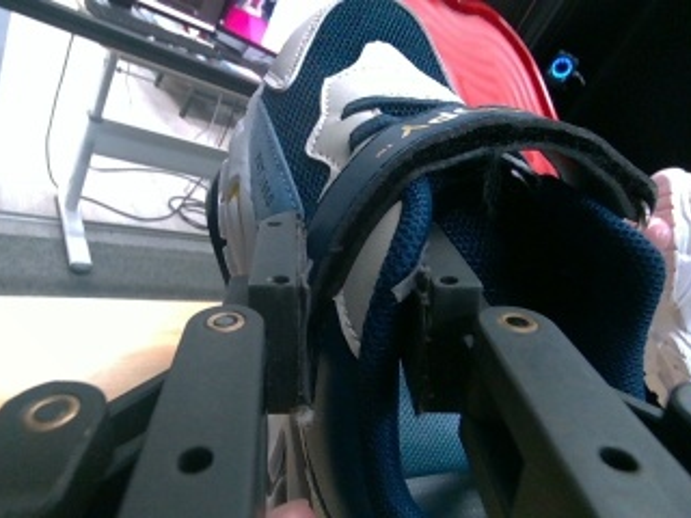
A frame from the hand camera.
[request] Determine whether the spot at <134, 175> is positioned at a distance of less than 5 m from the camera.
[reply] Yep
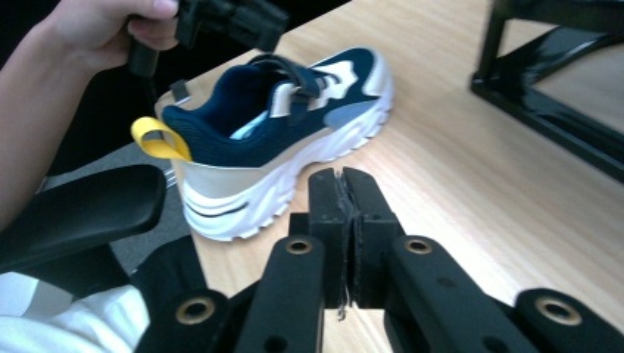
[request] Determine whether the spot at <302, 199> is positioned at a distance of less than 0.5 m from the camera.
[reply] Yep
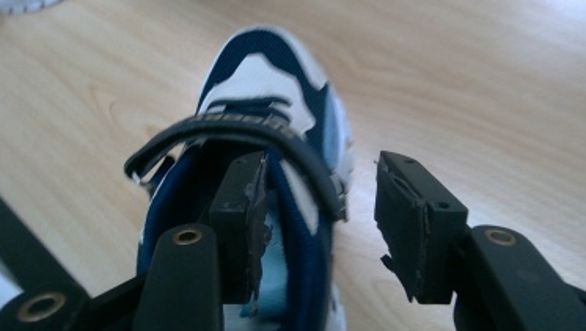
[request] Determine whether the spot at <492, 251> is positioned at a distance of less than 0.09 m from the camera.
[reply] Yep
